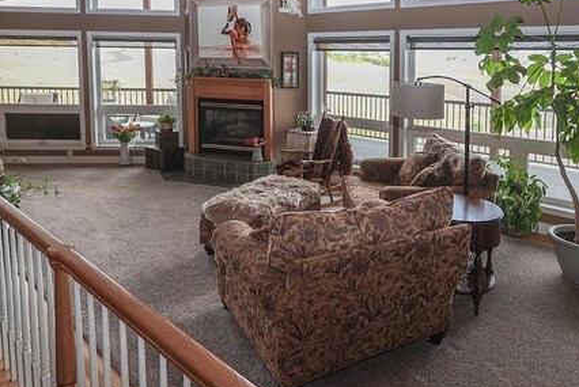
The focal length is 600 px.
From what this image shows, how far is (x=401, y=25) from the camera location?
6.86m

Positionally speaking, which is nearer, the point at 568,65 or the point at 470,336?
the point at 470,336

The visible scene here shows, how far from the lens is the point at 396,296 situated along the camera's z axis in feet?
10.3

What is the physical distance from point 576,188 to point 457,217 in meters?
2.44

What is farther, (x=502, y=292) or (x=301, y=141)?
(x=301, y=141)

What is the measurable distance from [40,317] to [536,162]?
498 centimetres

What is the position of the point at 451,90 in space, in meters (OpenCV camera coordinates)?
(1.84, -1.17, 6.73)

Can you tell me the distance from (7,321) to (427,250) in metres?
2.07

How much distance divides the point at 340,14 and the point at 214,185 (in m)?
2.74

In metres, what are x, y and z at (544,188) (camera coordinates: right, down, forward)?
(2.41, -0.05, 5.60)

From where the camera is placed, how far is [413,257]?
10.2ft

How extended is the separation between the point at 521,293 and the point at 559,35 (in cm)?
259

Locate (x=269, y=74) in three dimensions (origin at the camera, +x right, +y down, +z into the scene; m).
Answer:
(-0.25, -1.53, 7.68)

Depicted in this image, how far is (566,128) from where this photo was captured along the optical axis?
420cm

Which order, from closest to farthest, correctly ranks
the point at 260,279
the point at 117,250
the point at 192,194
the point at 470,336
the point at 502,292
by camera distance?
the point at 260,279
the point at 470,336
the point at 502,292
the point at 117,250
the point at 192,194

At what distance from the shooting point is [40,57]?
943 cm

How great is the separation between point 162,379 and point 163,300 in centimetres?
248

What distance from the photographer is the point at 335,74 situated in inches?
314

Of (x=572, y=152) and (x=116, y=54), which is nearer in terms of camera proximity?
(x=572, y=152)

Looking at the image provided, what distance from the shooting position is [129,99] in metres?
9.47

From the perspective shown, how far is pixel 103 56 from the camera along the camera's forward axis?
9324 mm

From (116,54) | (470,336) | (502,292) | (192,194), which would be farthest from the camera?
(116,54)

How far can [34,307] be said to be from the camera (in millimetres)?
2575
